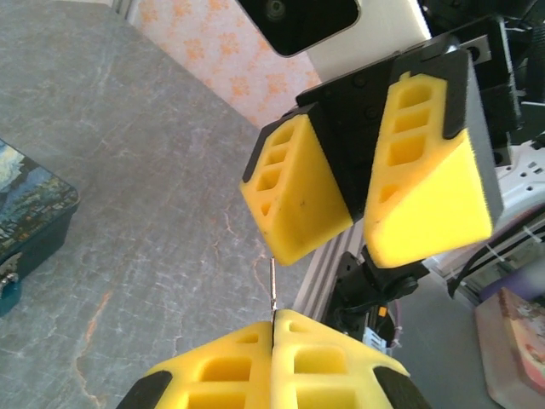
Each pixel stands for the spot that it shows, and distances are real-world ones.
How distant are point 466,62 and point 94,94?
1.873 ft

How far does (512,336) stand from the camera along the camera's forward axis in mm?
619

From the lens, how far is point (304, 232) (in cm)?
12.5

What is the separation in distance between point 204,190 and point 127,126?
16.0 cm

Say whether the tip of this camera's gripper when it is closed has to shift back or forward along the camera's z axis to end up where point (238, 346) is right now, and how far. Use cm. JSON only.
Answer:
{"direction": "back", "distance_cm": 1.9}

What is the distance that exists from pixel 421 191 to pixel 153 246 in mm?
377

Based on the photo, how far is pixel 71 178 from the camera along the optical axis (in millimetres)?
410

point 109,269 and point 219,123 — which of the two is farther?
point 219,123

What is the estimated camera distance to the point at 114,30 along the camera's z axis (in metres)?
0.71

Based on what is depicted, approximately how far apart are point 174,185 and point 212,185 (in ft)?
0.23

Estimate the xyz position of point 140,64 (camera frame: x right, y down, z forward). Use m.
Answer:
(-0.261, -0.289, 0.681)

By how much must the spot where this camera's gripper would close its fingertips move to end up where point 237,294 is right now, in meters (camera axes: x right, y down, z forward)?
(-0.042, 0.081, 0.341)

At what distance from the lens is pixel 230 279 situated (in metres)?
0.45

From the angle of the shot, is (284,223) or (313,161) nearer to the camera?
(284,223)

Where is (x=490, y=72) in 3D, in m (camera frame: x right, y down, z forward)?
(0.085, -0.051, 0.127)

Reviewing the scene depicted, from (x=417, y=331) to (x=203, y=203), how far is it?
0.45 meters

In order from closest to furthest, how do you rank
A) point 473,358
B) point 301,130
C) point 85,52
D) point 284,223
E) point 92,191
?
point 284,223
point 301,130
point 92,191
point 85,52
point 473,358

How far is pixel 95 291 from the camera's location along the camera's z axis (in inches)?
13.31

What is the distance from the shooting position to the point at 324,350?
7.2cm

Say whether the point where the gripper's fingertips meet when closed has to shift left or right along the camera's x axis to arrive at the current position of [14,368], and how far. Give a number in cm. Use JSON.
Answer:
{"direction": "left", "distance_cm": 20.4}

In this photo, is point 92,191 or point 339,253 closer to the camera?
point 92,191

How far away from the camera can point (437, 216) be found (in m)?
0.09

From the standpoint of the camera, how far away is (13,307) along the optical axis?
291mm

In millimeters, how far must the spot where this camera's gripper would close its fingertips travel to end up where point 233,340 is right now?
19

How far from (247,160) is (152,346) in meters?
0.41

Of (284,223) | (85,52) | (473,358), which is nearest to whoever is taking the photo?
(284,223)

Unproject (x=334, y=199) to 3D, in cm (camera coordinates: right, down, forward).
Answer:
(2.9, -0.2, 14.9)
